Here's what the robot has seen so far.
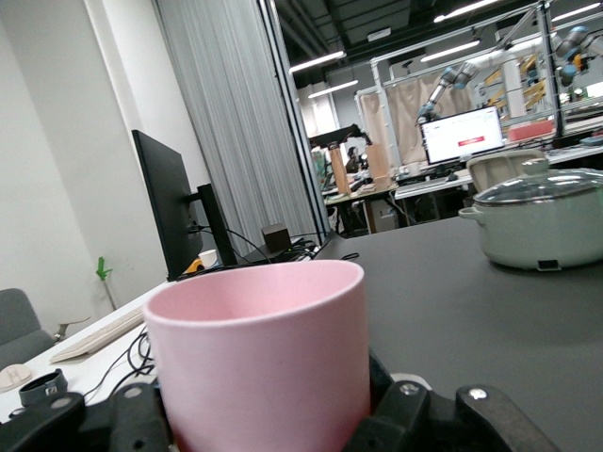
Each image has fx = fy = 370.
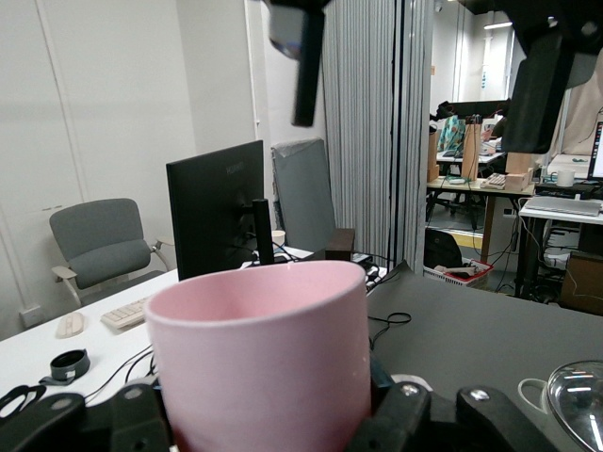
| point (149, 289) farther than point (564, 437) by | 0.76 meters |
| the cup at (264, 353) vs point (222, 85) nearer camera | the cup at (264, 353) |
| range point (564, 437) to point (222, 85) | 2.37 meters |
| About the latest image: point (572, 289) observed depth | 2.34 meters |
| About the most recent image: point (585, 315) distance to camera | 0.94 meters |
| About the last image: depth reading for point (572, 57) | 0.21 meters |
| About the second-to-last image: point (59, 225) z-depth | 2.33 meters |
